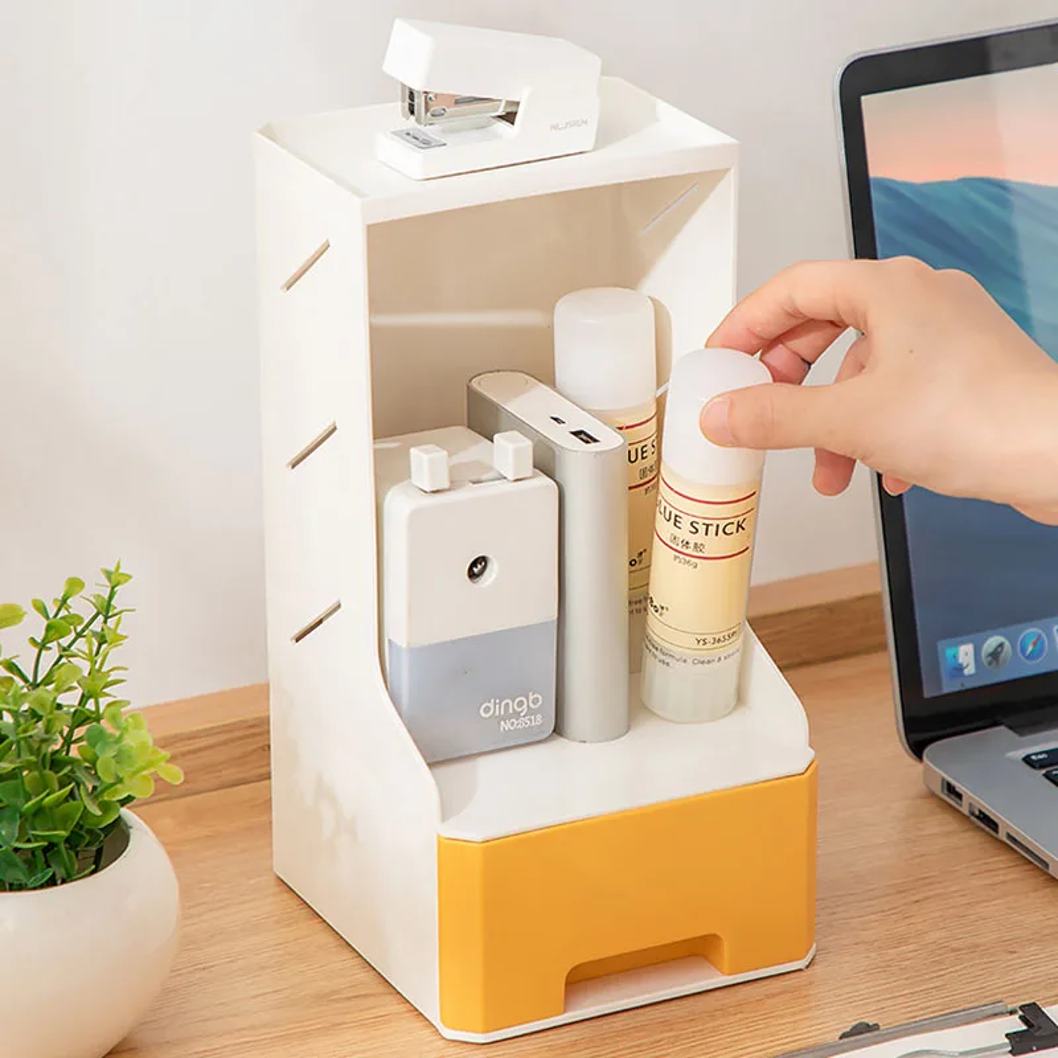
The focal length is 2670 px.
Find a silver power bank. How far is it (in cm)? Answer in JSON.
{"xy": [578, 541], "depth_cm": 81.3}
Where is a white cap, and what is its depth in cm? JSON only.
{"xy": [688, 413], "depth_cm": 79.2}
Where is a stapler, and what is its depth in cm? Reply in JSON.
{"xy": [487, 98], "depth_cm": 79.7}
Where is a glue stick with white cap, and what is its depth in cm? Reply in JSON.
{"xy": [700, 548], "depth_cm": 81.1}
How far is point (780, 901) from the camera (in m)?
0.83
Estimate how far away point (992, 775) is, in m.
0.92
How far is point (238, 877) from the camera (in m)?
0.90
